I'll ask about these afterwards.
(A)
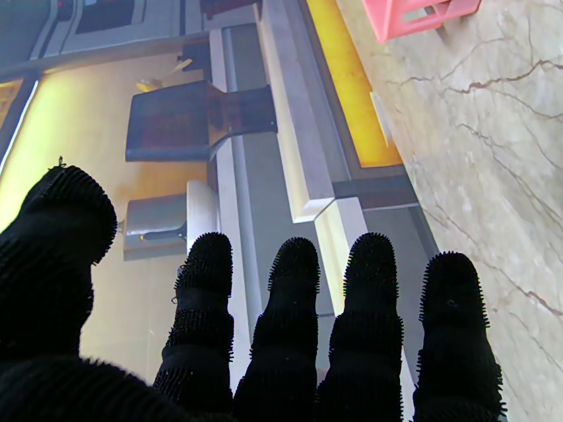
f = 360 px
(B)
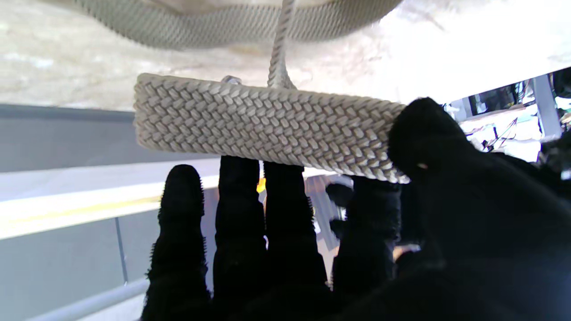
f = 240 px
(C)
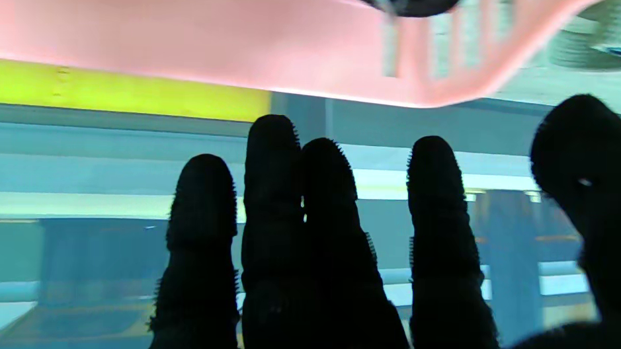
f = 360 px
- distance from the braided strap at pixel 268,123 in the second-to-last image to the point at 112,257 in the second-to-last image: 321 mm
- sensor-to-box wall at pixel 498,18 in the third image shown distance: 145 mm
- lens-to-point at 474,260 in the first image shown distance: 386 mm
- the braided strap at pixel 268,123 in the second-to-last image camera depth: 99 mm
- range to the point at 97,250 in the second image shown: 294 mm
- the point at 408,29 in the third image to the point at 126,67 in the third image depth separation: 32 mm
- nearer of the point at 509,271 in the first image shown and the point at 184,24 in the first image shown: the point at 509,271 in the first image shown
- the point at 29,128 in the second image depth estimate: 287 mm
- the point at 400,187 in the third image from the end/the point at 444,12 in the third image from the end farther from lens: the point at 400,187 in the third image from the end
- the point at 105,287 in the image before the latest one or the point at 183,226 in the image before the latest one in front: the point at 183,226 in the image before the latest one
